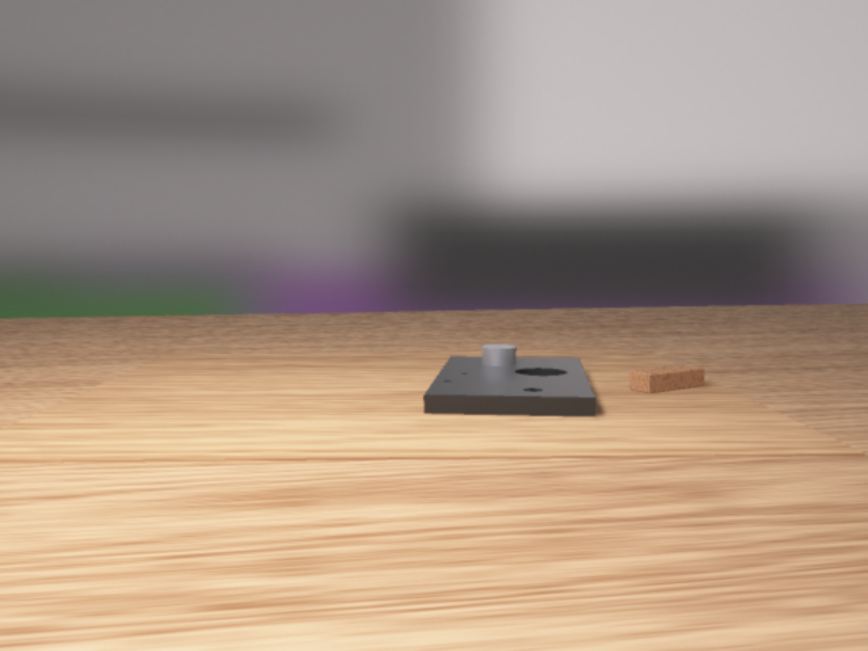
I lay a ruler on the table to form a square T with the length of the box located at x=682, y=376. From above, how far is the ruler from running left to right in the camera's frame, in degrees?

Roughly 59°.

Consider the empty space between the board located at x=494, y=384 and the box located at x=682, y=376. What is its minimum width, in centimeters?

Roughly 3 cm.

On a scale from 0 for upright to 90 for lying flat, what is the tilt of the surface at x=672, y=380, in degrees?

Roughly 1°.

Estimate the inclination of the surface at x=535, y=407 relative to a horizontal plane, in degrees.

Roughly 90°.

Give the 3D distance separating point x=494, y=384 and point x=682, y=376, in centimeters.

Roughly 14 cm.

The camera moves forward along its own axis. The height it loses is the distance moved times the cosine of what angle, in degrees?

Roughly 84°.

